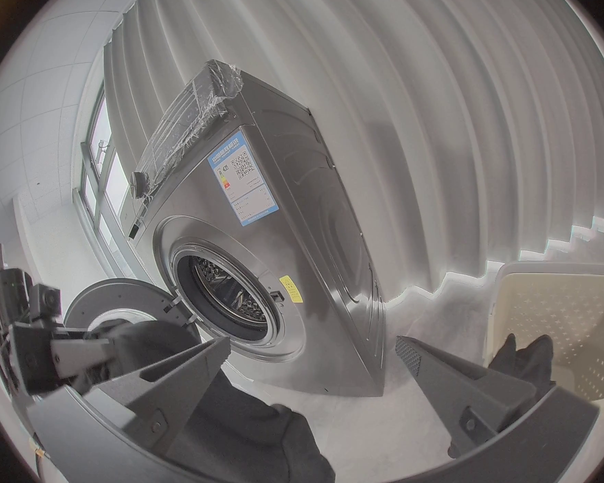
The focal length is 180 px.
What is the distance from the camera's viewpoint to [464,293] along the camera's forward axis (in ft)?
1.764

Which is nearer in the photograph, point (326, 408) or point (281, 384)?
point (326, 408)

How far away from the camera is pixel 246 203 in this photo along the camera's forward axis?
23.2cm

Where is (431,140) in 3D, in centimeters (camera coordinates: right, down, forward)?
(43.0, -34.6, 46.4)

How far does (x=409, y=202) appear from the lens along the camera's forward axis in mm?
537

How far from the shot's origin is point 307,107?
48.7 cm

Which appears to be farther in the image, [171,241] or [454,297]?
[454,297]

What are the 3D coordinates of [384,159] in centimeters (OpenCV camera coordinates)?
(27.3, -27.7, 53.2)

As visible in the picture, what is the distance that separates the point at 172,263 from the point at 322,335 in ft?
1.308

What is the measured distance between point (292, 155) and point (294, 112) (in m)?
0.184

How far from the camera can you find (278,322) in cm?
35.1

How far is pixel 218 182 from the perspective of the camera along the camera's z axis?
0.760 feet

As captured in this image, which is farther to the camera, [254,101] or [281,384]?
[281,384]

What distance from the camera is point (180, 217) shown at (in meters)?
0.301

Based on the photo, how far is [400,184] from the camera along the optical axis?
53.1cm

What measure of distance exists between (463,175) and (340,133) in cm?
43.2

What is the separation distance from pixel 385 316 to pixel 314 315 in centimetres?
53.6

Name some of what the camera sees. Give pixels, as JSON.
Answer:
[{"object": "dark cloth", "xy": [526, 352]}, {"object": "cream perforated plastic laundry basket", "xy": [567, 315]}]
